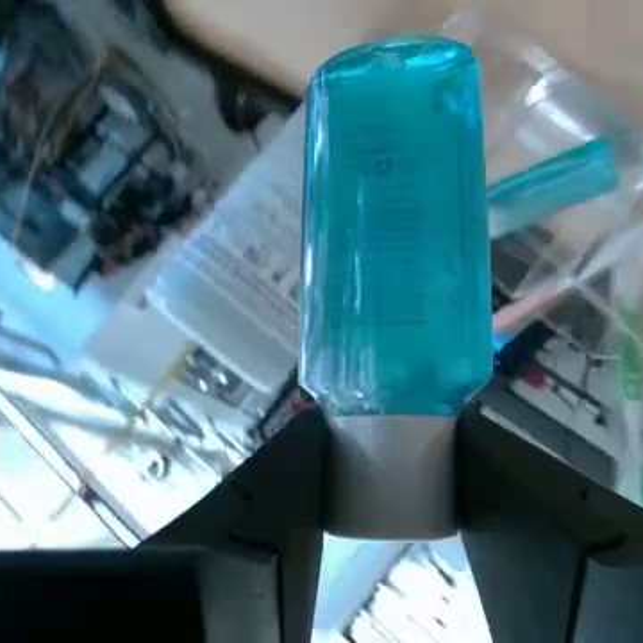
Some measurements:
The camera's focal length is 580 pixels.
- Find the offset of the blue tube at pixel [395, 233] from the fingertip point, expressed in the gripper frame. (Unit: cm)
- 0.0 centimeters right; 3.7 centimeters up; 0.1 centimeters back
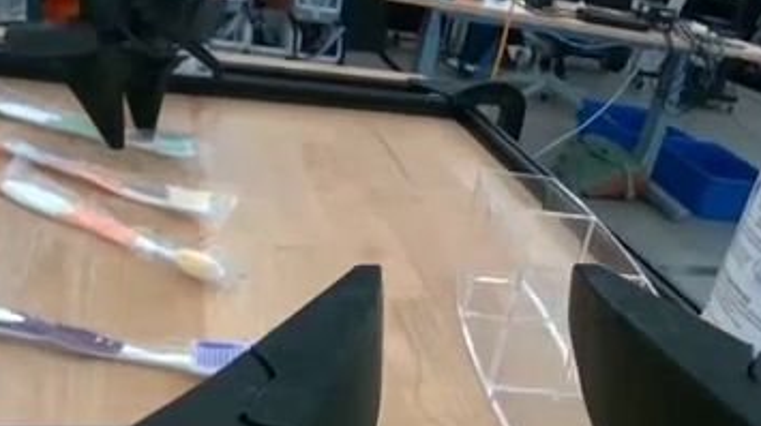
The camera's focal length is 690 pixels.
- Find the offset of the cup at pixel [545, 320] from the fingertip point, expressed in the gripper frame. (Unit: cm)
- 7.7 centimeters right; 18.8 centimeters down; 28.7 centimeters forward
